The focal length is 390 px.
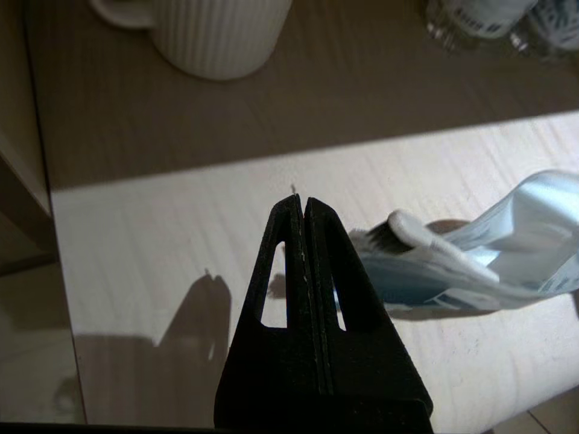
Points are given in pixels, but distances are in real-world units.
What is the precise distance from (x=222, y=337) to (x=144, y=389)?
4.6 cm

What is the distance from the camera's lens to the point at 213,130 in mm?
248

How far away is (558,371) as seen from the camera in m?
0.275

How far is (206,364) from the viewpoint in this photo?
0.668 ft

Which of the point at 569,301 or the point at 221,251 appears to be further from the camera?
the point at 569,301

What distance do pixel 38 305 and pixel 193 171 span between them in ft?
2.611

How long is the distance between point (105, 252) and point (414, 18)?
1.005 ft

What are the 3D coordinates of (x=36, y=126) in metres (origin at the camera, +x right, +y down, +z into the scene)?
(-0.144, -0.052, 0.215)

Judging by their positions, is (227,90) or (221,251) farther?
(227,90)

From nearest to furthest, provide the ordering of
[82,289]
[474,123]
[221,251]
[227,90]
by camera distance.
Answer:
[82,289]
[221,251]
[227,90]
[474,123]

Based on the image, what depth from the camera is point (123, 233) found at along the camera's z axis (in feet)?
0.693

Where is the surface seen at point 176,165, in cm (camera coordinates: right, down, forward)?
(-6.9, -3.1, 23.3)

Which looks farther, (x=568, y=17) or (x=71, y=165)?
(x=568, y=17)

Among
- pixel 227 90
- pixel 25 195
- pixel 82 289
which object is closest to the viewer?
pixel 25 195

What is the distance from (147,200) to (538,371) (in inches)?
10.87

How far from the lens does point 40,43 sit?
0.753 ft

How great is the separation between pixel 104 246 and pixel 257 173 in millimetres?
100

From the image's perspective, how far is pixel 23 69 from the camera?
20.9 cm

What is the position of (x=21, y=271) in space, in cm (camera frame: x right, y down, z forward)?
(-59.2, 12.0, 82.5)

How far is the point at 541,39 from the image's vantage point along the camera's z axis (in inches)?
14.30

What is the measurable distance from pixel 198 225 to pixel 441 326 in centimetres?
16.6

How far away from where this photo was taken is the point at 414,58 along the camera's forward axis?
32.3cm

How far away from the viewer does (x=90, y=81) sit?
23.3 centimetres
